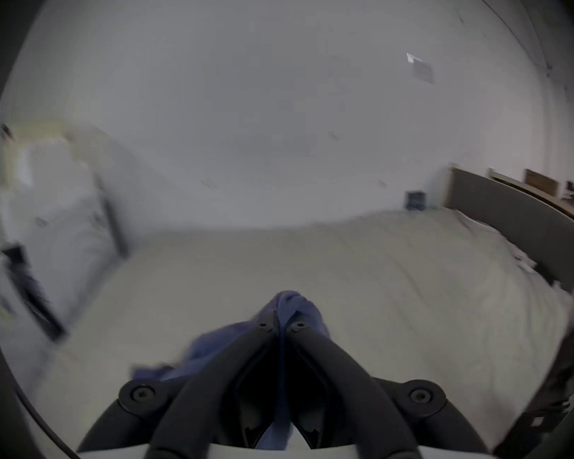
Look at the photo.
Judging from the image, how far is the surface at 330,158 from the surface at 151,294?
A. 1010mm B. 3863mm C. 516mm D. 1975mm

A.

What's the distance to the surface at 240,223 from the camera position?
A. 225mm B. 490mm C. 1063mm D. 104mm

C.

How far does the camera sit from the surface at 330,158?
A. 1001mm B. 573mm

A.

